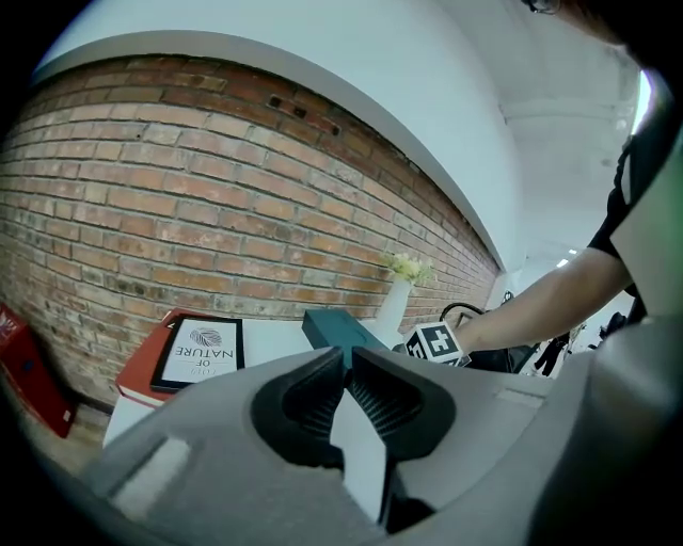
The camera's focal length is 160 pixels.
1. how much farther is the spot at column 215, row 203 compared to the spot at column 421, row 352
The distance from the camera to the spot at column 215, row 203 exceeds that to the spot at column 421, row 352 by 10.2cm.
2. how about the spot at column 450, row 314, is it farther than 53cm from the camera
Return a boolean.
True
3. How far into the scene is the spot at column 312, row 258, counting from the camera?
In camera coordinates, the spot at column 312, row 258 has a depth of 49.6cm.
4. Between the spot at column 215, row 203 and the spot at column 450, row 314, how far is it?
A straight line from the spot at column 450, row 314 to the spot at column 215, row 203 would be 165.3cm long.
